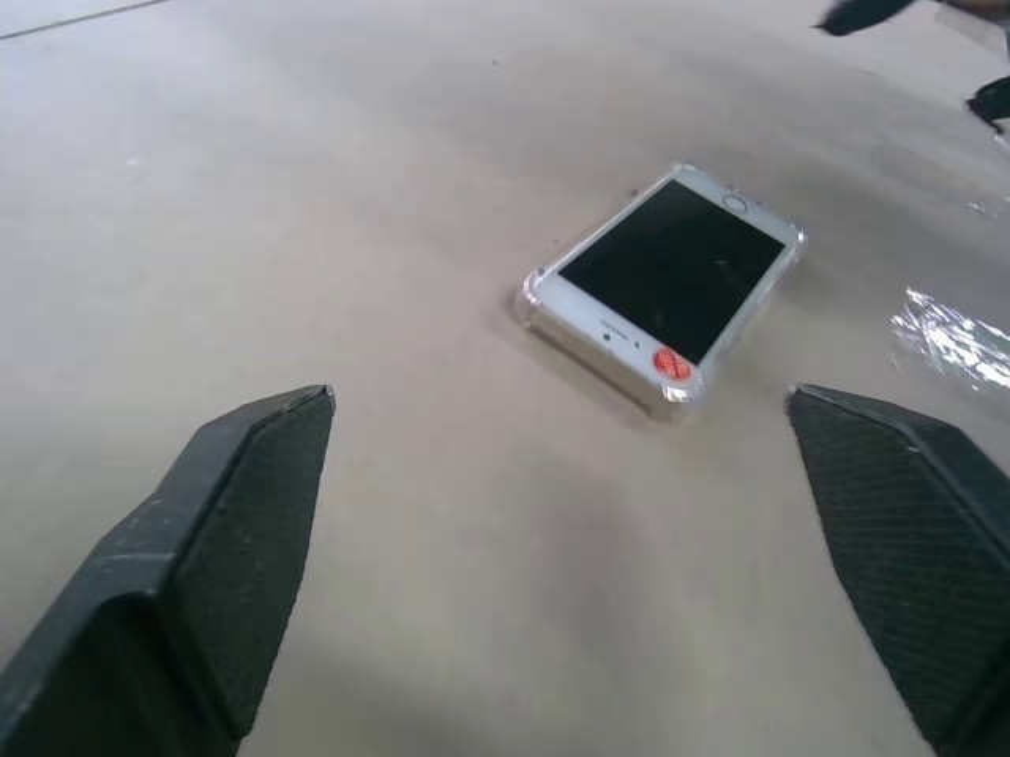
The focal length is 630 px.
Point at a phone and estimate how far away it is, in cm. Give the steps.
Position in the image: (650, 298)
Edges: (597, 232), (740, 331)
Apparent size = √((740 - 597)² + (331 - 232)²) = 174 px
Actual size ≈ 5.6 cm
Depth = focal length × actual size / apparent size = 630 × 5.6 / 174 = 20.3 cm
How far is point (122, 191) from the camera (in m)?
0.165
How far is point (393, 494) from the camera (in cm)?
12.9
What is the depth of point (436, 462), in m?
0.137
